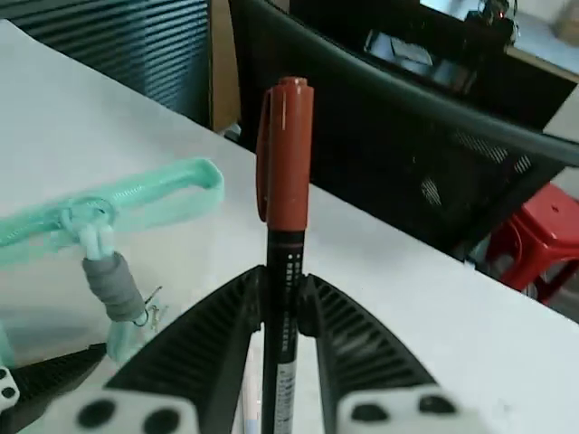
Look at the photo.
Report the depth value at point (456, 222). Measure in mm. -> approximately 618 millimetres
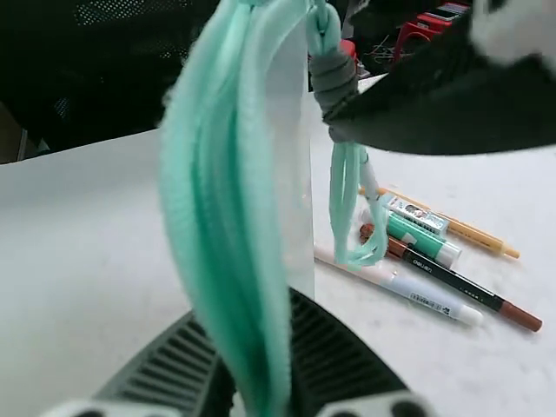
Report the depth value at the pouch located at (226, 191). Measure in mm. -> approximately 121 millimetres
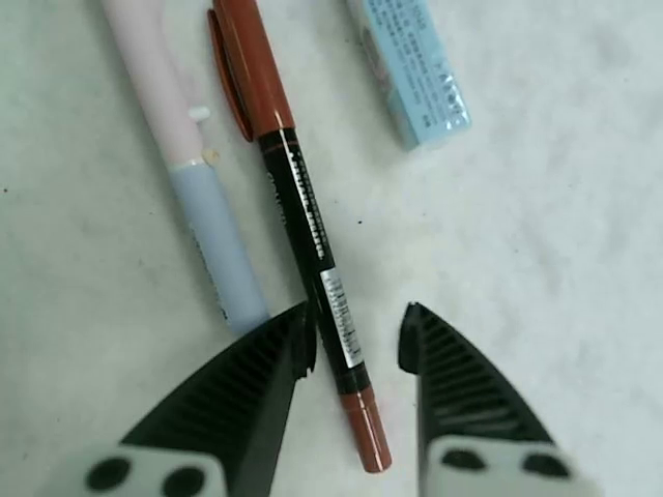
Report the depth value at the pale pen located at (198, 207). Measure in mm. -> approximately 137 millimetres
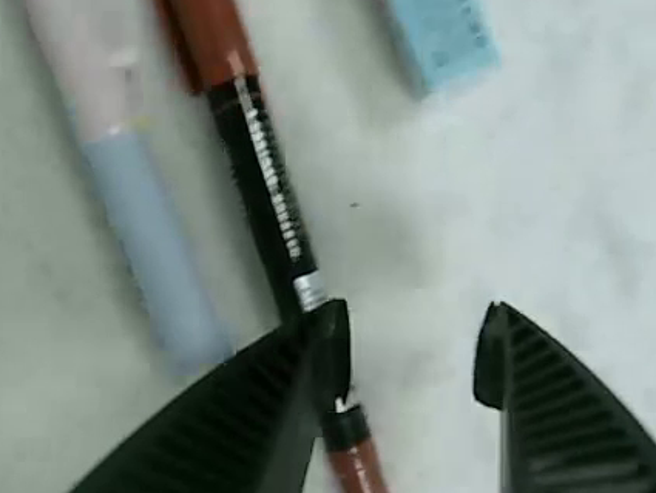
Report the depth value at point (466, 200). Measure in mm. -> approximately 154 millimetres
